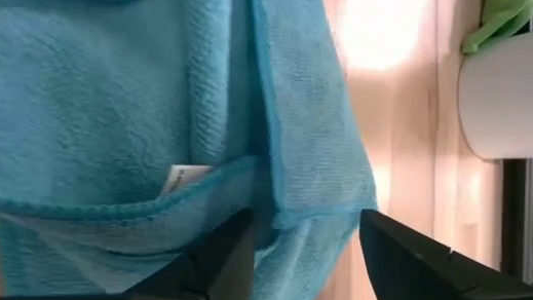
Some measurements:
### Hit the green towel at <516, 1> sideways toward the farthest side edge of the frame. Which way is that, right or left?
Left.

### Does the left side of the frame lie nearer to the white pot at <520, 120> than the right side does?
No.

